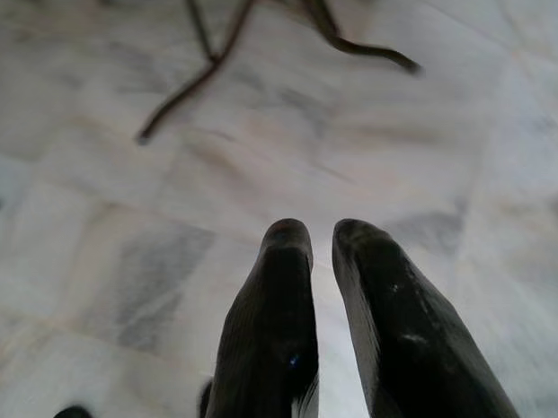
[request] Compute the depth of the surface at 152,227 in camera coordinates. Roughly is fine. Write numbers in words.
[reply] thirty inches
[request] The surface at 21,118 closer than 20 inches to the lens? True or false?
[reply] false
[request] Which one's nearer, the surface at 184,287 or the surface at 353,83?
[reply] the surface at 184,287
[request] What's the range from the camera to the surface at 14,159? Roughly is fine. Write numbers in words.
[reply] thirty-two inches
